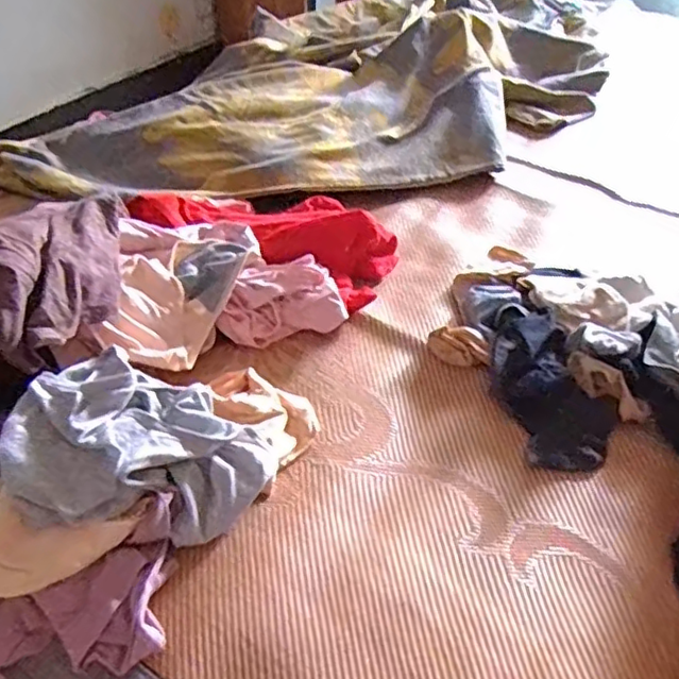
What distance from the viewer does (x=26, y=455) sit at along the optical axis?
52.6 cm

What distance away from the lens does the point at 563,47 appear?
134.7cm

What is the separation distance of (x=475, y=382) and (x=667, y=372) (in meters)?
0.20

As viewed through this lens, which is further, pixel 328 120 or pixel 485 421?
pixel 328 120

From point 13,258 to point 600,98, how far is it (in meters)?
1.12

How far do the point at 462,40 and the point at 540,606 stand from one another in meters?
0.98

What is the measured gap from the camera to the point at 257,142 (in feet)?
3.32

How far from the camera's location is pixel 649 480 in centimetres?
62.8

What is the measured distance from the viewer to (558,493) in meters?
0.62

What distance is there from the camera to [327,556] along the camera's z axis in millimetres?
579

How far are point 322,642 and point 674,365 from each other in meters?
0.46

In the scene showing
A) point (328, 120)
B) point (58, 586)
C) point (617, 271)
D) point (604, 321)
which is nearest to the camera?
point (58, 586)

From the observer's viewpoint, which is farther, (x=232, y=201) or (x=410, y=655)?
(x=232, y=201)

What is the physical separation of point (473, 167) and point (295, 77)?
35.1 centimetres

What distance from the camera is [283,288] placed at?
0.75 metres

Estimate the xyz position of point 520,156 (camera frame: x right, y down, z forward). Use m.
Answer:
(0.292, -0.295, 1.065)

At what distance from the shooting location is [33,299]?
23.80 inches

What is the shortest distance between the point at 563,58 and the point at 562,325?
0.84 metres

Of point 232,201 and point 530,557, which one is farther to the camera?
point 232,201

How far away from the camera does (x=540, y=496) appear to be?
615 millimetres

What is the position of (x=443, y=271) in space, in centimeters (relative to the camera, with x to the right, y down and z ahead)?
(13.6, -8.8, 85.4)

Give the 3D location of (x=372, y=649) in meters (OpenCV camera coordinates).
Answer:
(0.027, 0.254, 0.525)

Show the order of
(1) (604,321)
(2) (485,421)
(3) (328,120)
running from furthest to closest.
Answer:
(3) (328,120)
(1) (604,321)
(2) (485,421)
